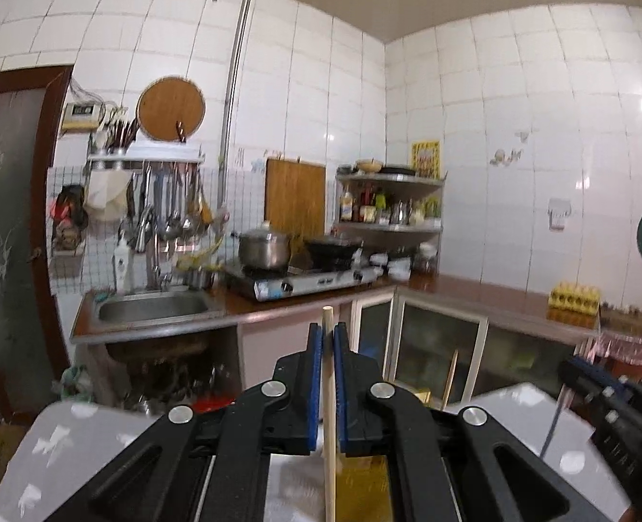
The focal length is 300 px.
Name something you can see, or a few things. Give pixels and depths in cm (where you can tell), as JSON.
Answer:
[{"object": "chopstick", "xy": [329, 458]}, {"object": "yellow holder", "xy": [365, 497], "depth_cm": 24.9}]

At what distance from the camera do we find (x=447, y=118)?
1.812 metres

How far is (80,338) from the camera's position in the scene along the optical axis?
2.212 ft

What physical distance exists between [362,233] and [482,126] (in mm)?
1159

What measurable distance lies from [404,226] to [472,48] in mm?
1462

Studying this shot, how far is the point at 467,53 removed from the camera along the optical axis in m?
1.580

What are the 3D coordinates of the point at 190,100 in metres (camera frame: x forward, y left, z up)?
(1.277, 0.682, 0.828)

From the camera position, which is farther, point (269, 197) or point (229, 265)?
point (269, 197)

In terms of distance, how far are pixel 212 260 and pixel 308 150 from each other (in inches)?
36.08

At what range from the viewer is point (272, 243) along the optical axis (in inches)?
50.98

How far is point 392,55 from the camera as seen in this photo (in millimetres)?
2087

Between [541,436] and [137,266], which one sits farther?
[137,266]

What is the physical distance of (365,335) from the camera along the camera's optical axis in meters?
1.518

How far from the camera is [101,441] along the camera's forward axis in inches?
12.60

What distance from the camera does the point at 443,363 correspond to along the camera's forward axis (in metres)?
1.411

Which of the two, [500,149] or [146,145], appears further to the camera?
[500,149]

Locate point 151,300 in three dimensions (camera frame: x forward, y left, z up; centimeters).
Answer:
(111.4, 72.3, -16.7)

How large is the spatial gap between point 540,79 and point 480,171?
0.805m
